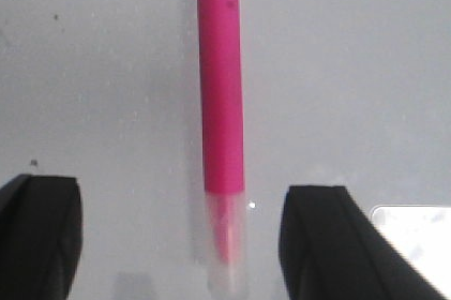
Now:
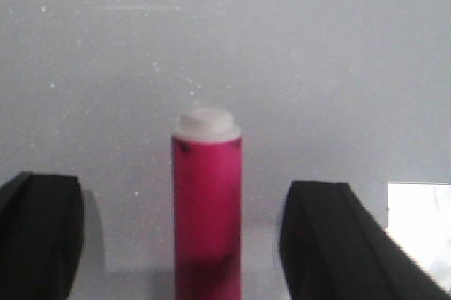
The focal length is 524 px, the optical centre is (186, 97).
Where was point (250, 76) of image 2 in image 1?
out of view
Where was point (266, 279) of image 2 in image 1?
[257, 45]
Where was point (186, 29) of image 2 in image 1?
out of view
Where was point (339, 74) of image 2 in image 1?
out of view
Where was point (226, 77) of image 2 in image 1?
out of view
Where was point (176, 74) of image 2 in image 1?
out of view
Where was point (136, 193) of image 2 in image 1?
out of view
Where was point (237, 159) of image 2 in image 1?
out of view
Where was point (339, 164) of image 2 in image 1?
out of view
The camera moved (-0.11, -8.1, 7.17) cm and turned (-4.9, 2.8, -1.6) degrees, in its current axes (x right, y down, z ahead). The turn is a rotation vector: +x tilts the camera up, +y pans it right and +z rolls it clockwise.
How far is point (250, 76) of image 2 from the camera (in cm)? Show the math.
In image 1: out of view, so can't triangulate
Depth ≈ 12.4 cm
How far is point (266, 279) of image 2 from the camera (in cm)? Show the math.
In image 1: (257, 45)
Lens distortion: small
With the camera's turn undone = (257, 45) rotated by (4.9, -2.8, 1.6) degrees = (234, 1)
Parallax in y = 1 − 279 = -278 px
Pixels from centre = 1 − 97 = -96 px
Depth = (focal length × move down − pixels from centre × move ahead) / parallax = (524 × (-8.1) − (-96) × 7.17) / (-278) = (-4244.4 − (-688.32)) / (-278) = -3556.08 / (-278) = 12.8 cm
